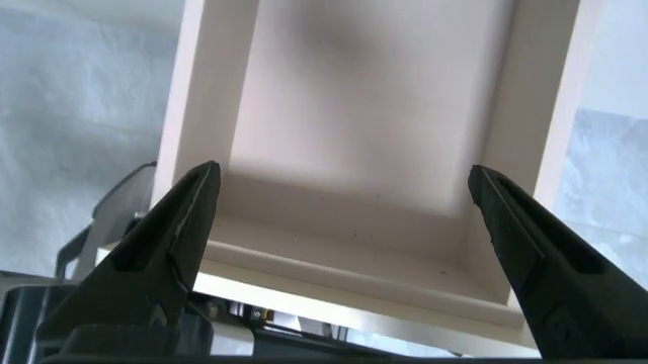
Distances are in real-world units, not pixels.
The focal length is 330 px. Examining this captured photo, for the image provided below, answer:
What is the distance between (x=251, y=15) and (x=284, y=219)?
0.27 meters

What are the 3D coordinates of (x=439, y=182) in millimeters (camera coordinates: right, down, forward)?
(159, 2, 444)

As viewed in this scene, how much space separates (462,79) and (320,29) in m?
0.20

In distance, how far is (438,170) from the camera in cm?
44.4

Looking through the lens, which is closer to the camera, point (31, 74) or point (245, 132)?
point (245, 132)

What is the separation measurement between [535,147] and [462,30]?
220mm

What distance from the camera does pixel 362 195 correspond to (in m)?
0.45

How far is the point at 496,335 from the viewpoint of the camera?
0.893 ft

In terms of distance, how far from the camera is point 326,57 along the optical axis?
453mm

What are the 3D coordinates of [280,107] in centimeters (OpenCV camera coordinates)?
(-5.5, -10.1, 45.7)

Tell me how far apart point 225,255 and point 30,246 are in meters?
0.93

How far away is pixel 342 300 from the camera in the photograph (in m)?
0.28

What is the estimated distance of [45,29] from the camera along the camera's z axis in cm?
85.7

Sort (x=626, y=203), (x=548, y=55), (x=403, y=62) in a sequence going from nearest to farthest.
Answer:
(x=548, y=55) → (x=403, y=62) → (x=626, y=203)

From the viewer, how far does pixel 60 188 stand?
87.9 centimetres

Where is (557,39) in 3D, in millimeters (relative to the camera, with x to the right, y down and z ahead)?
(211, -126, 292)

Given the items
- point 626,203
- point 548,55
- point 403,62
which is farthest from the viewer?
point 626,203

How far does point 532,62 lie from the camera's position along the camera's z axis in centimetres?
33.2

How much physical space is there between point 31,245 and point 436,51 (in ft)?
3.67

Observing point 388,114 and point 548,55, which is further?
point 388,114

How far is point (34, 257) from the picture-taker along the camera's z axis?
2.994 feet

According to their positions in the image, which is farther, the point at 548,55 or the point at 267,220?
the point at 267,220

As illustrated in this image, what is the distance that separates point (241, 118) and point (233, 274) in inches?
9.30
